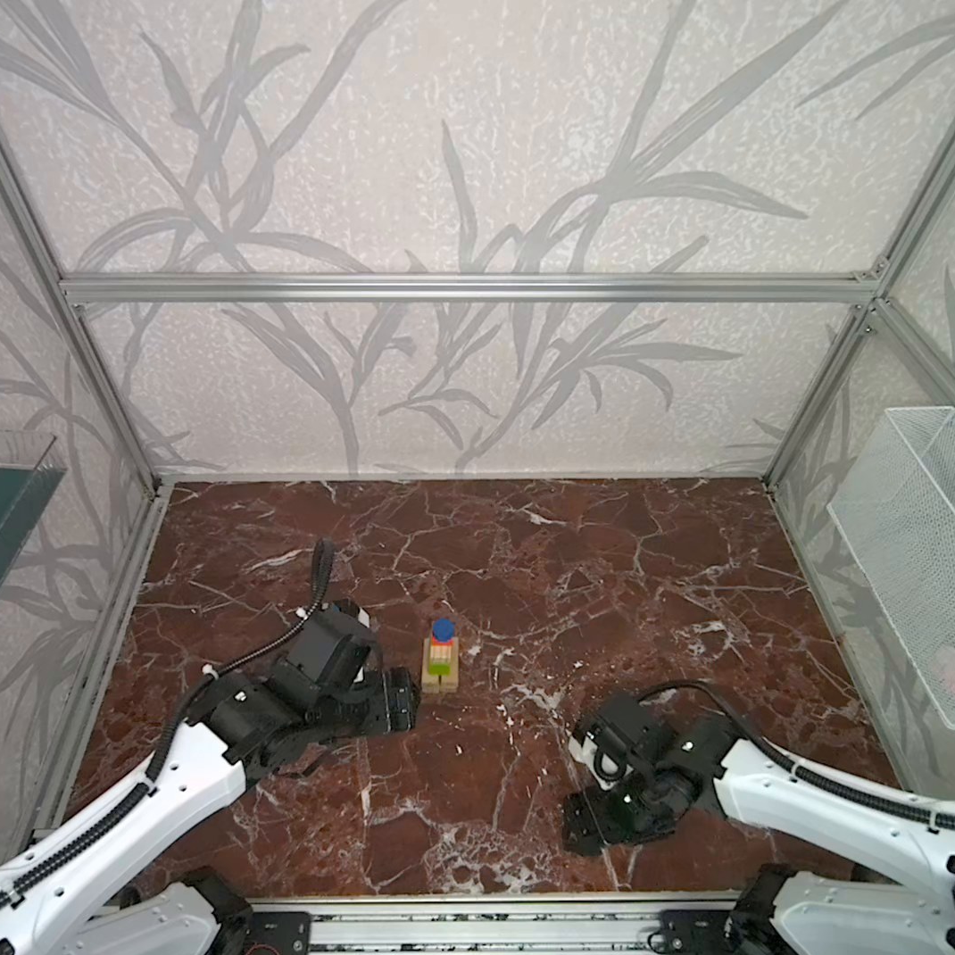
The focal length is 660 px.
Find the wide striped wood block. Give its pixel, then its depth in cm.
(441, 653), 92.2 cm
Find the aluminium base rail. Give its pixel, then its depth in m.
(534, 948), 0.765 m
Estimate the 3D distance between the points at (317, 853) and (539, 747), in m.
0.322
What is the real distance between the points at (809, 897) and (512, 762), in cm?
37.4
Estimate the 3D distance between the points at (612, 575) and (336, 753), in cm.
53.4
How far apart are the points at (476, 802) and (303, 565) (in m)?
0.479
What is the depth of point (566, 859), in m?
0.818
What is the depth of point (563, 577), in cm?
109.6
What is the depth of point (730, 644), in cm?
101.6
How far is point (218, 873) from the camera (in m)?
0.698
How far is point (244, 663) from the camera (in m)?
0.588
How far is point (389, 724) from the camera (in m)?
0.676
